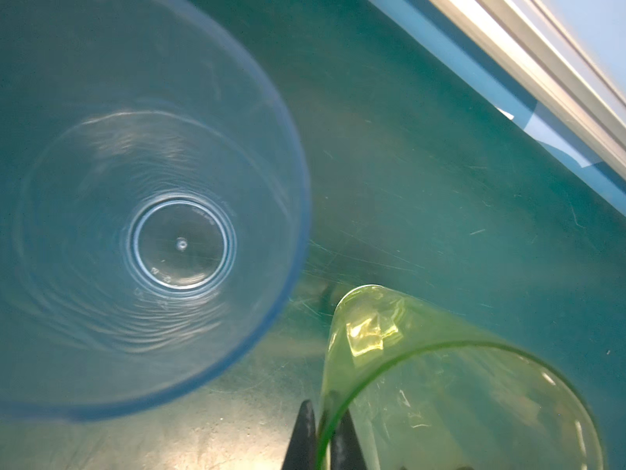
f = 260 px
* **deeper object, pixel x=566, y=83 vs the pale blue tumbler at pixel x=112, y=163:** Pixel x=566, y=83.
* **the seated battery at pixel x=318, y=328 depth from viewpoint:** Not in view.
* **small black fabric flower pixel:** No small black fabric flower visible.
